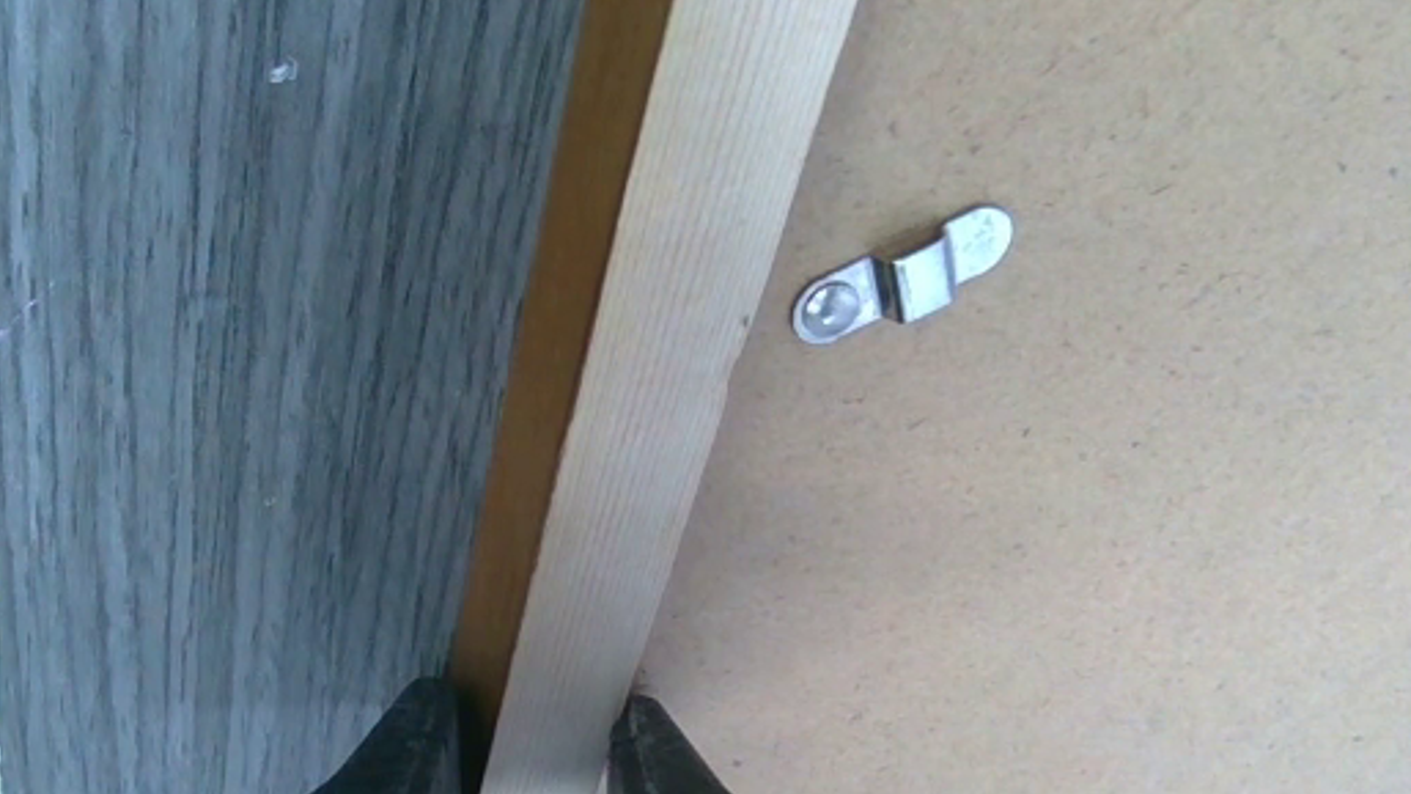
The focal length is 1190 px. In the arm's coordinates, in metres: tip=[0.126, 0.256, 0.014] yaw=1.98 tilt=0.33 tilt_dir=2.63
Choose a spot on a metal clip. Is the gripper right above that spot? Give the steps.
Metal clip: pixel (868, 289)
Going straight down, the gripper lands at: (535, 716)
Offset right in the picture ≈ 0.035 m
Offset up in the picture ≈ 0.055 m
Picture right, in the arm's axes = (cos(yaw), sin(yaw)) = (cos(1.98), sin(1.98)) = (-0.398, 0.917)
Picture up, in the arm's axes = (-sin(yaw), cos(yaw)) = (-0.917, -0.398)
Move = offset right · picture right + offset up · picture up = 0.035 · (-0.398, 0.917) + 0.055 · (-0.917, -0.398) = (-0.064, 0.010) m
New position = tip + move = (0.126, 0.256) + (-0.064, 0.010) = (0.062, 0.266) m
Distance to move = √((-0.064)² + 0.010²) = 0.065 m
Lined up (within 0.02 m)? 0.065 ≥ 0.02, so no
